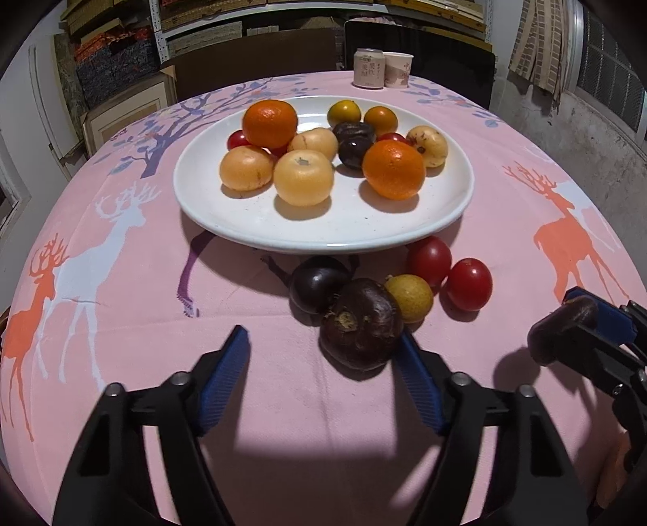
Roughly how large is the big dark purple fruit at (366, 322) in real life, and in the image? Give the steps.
True size: about 4.0 cm
Edge pixels: (341, 364), (386, 289)
Apparent size = sqrt((386 - 341)^2 + (364 - 289)^2) = 87 px
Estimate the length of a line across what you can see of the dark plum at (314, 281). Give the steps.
True size: about 2.5 cm
Edge pixels: (296, 267), (335, 297)
Apparent size = sqrt((335 - 296)^2 + (297 - 267)^2) = 49 px
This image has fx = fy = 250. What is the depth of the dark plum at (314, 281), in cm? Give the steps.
Depth = focal length * true size / apparent size = 250 * 2.5 / 49 = 12.8 cm
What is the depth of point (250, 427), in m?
0.10
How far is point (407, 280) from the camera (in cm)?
11.9
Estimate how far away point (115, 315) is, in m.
0.13
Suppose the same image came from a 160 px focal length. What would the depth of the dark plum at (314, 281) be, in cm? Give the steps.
Depth = focal length * true size / apparent size = 160 * 2.5 / 49 = 8.2 cm
